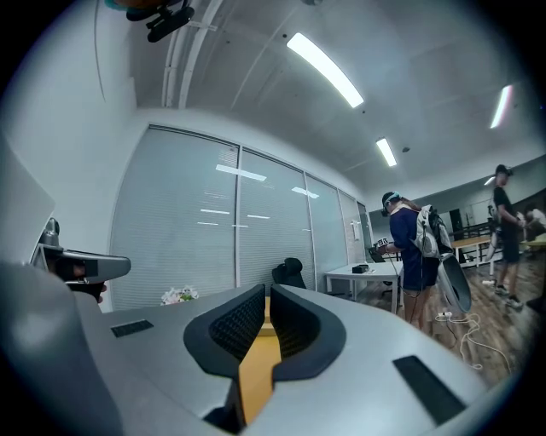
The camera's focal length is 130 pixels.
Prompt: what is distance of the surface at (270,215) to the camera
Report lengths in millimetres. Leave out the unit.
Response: 1466

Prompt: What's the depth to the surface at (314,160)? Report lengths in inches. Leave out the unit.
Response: 90.8

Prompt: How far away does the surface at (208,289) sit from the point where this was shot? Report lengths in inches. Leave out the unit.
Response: 37.5

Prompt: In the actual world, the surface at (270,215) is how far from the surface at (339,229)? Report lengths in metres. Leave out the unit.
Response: 1.549

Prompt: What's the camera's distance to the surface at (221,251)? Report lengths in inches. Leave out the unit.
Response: 42.8

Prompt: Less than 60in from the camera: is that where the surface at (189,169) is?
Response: Yes

